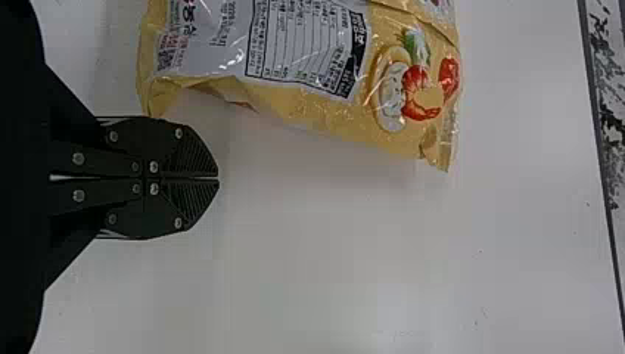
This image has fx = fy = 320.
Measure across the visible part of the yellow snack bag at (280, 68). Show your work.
Physical size ≈ 20.9 cm
Opposite edges: (138, 54), (459, 86)
Apparent size = sqrt((459 - 138)^2 + (86 - 54)^2) = 323 px
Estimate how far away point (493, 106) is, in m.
0.329
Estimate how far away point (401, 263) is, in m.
0.256
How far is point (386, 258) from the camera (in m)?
0.251
